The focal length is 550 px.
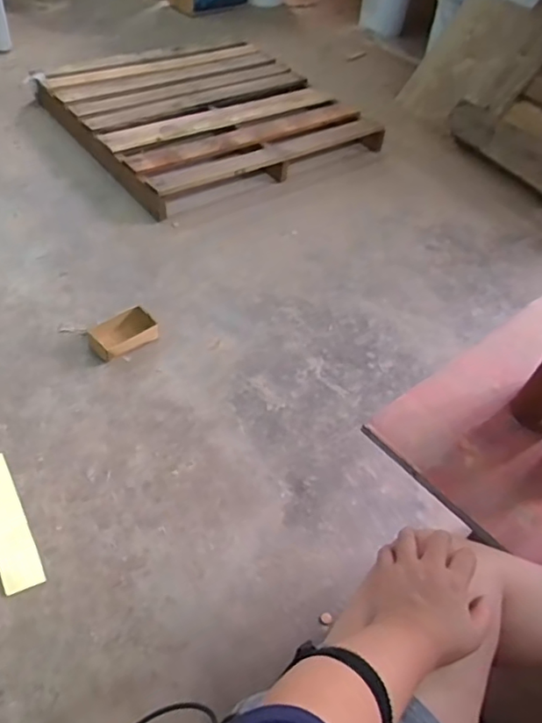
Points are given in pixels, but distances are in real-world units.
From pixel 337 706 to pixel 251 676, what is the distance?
0.728m

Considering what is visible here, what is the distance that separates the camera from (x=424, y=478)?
781 millimetres

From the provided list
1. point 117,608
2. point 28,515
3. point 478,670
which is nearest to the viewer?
point 478,670

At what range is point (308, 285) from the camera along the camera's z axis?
5.891ft

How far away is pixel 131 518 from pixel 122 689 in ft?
1.104

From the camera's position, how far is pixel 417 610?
0.439m

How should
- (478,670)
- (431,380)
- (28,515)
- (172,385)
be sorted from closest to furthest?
(478,670)
(431,380)
(28,515)
(172,385)

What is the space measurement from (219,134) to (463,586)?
200.0cm

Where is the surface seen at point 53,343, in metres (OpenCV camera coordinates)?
(-0.584, -0.047, 1.449)

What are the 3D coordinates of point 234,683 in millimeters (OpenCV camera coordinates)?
(-66, 581, 945)

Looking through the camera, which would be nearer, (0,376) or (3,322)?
(0,376)

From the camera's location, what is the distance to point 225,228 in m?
1.905

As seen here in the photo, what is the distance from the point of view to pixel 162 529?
1128mm

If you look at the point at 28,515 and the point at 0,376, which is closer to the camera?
the point at 28,515

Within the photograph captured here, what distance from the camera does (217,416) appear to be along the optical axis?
134.0 centimetres

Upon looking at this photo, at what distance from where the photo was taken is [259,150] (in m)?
2.084

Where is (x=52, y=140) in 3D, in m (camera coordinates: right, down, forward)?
(-0.827, -0.826, 2.090)

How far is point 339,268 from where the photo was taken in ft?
5.882

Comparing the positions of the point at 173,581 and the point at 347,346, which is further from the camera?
the point at 347,346

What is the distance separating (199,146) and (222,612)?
1.632 m

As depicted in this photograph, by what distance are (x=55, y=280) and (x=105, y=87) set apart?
1.076 metres

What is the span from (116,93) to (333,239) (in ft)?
3.624

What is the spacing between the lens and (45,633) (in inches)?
37.73
